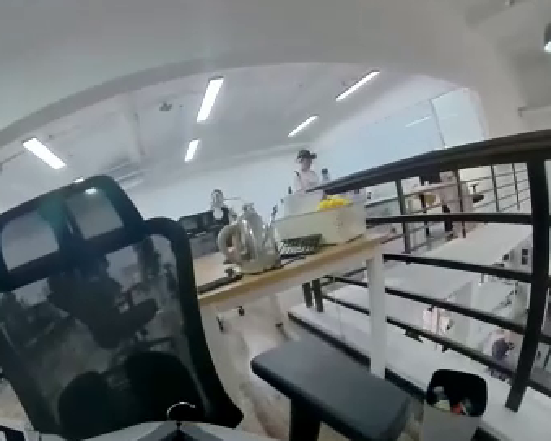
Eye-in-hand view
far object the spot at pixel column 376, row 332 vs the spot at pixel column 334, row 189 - the spot at pixel column 334, row 189
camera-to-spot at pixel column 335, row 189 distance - 142 centimeters
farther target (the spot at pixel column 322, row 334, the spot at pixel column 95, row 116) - the spot at pixel column 95, row 116
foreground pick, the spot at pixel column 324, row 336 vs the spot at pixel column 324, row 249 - the spot at pixel column 324, row 249
